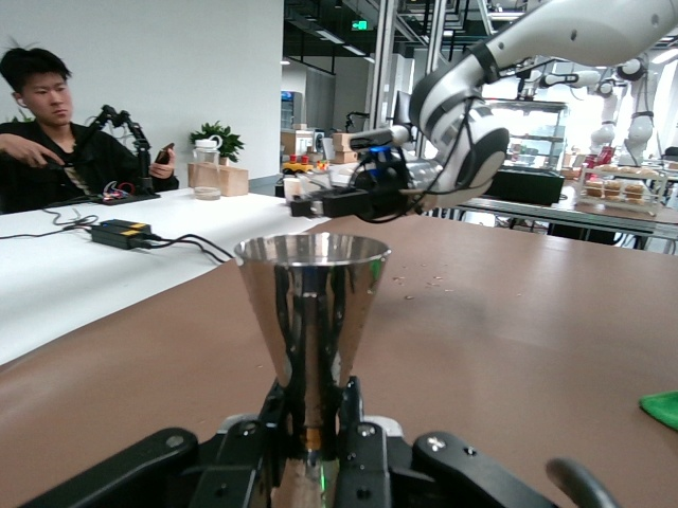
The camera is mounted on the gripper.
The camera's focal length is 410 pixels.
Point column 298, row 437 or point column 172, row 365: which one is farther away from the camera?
Of point column 298, row 437 and point column 172, row 365, the one with the larger depth is point column 172, row 365.

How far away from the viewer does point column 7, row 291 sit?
The range from the camera to point column 7, row 291 is 60.8 cm.

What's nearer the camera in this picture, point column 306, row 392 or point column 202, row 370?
Of point column 306, row 392 and point column 202, row 370, the one in front from the camera's view is point column 306, row 392.

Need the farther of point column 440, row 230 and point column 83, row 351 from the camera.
Of point column 440, row 230 and point column 83, row 351, the more remote from the camera is point column 440, row 230.

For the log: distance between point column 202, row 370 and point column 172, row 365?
Straight-line distance, point column 202, row 370 to point column 172, row 365: 3.6 cm.

